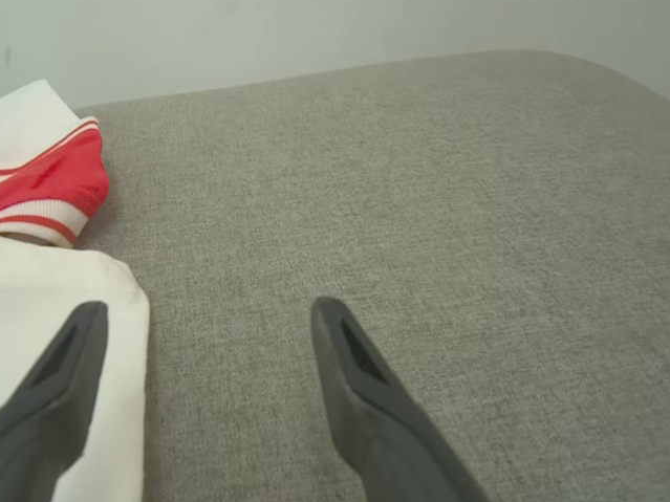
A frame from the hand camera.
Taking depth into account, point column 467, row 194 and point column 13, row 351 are 18.6 centimetres apart.
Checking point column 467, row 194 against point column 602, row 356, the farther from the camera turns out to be point column 467, row 194.
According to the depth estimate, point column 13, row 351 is 13.3 centimetres from the camera.
